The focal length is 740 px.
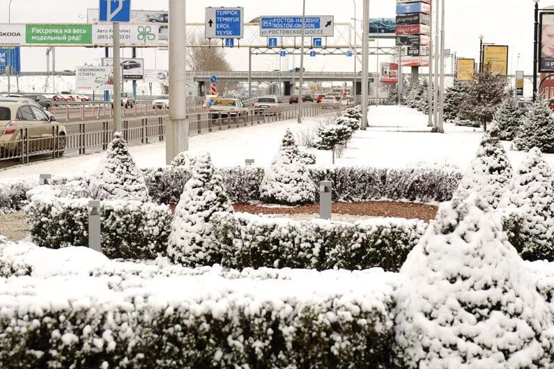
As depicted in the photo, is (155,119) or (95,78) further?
(95,78)

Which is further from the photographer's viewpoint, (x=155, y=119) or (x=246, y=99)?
(x=246, y=99)

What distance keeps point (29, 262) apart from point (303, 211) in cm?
548

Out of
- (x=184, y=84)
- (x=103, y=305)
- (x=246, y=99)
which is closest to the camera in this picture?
(x=103, y=305)

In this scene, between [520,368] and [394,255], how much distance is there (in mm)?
3201

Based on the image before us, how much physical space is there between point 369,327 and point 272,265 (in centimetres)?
307

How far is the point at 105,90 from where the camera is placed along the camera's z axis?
5655 cm

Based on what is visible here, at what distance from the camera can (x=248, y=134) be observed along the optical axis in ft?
110

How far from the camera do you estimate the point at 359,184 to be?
12363 millimetres

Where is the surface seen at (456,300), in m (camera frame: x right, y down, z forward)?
(1.02, 0.66, 4.28)

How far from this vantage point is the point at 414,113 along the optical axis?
63875mm

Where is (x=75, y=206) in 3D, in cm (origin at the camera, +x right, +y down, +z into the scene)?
(-229, 25, 834)

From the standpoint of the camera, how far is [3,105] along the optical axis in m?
21.5

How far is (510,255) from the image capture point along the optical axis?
4414 millimetres

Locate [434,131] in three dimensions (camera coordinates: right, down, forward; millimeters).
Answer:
(7390, -2480, 34854)

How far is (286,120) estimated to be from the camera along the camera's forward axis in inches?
1996

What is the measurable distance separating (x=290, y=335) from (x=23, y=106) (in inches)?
792

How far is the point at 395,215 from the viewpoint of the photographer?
1064 centimetres

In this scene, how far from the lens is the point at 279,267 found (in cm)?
731

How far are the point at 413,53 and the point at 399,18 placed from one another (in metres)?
3.57

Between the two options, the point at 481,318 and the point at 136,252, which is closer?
the point at 481,318

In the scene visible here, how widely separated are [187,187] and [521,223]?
3.54 metres

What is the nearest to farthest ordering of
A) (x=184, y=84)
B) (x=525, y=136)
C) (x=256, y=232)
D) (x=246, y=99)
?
(x=256, y=232), (x=184, y=84), (x=525, y=136), (x=246, y=99)
